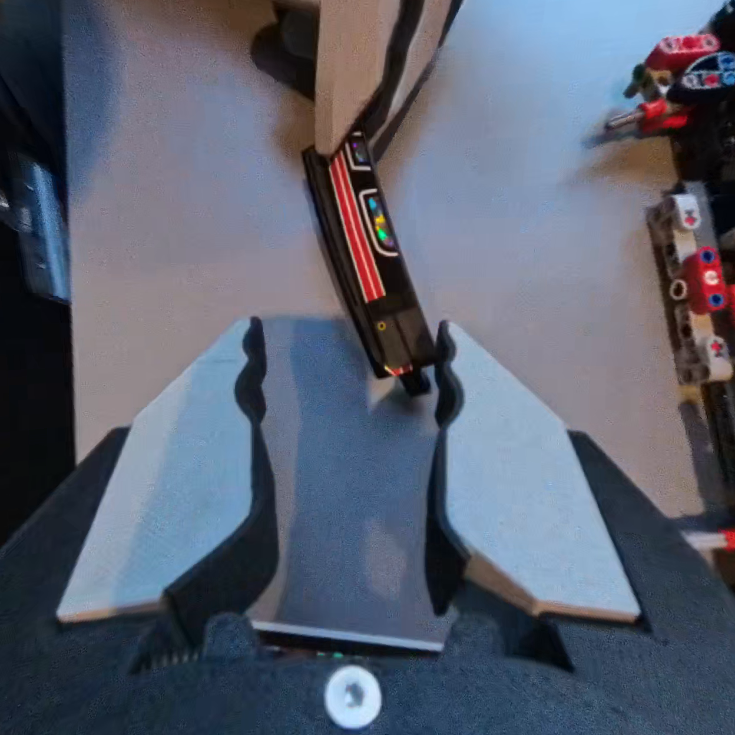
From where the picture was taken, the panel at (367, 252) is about 6.0 in away.
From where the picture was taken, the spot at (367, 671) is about 2.0 in away.
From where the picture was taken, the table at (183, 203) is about 7.4 in away.
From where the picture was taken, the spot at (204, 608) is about 2.5 in away.
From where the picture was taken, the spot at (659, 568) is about 2.7 in away.
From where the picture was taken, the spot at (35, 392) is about 7.0 in away.
